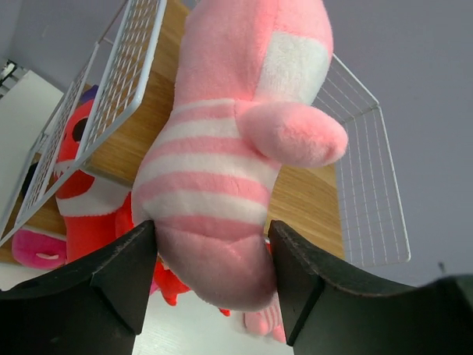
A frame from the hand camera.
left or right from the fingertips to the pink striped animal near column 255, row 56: Right.
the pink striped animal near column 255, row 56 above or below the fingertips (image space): Above.
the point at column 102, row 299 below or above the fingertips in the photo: Below.
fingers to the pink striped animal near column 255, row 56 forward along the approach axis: 4.5 centimeters.
